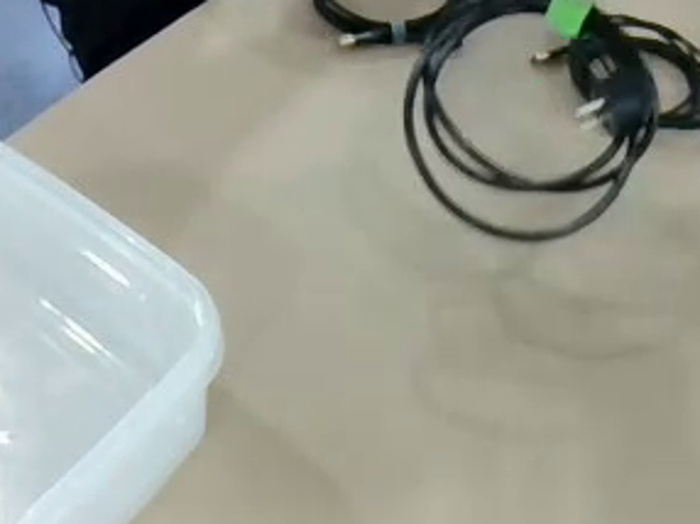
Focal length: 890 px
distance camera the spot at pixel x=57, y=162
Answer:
66.1 cm or so.
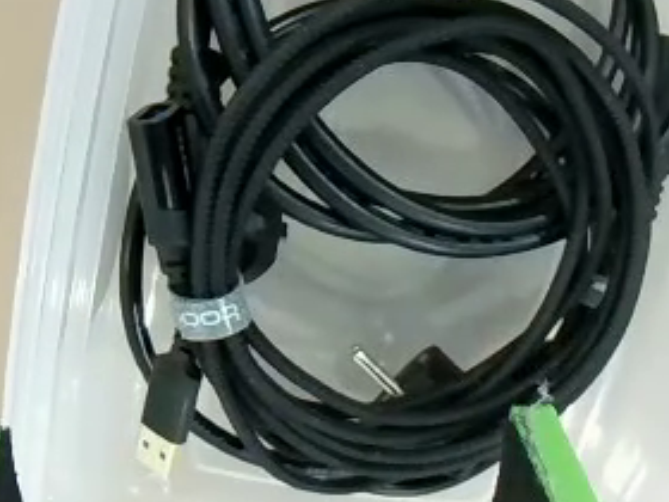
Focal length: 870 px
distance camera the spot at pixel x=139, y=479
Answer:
30.6 cm or so.
